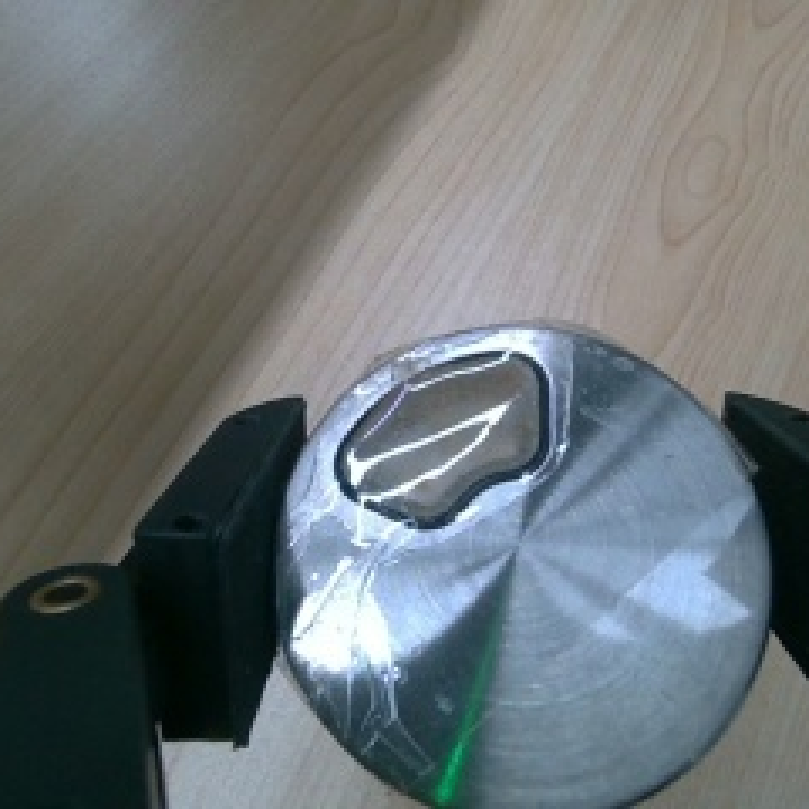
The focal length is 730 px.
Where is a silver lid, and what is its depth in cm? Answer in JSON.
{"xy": [527, 584], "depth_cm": 7.7}
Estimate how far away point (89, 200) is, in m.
0.388
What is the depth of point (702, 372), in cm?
33.0
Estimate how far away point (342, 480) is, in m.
0.084
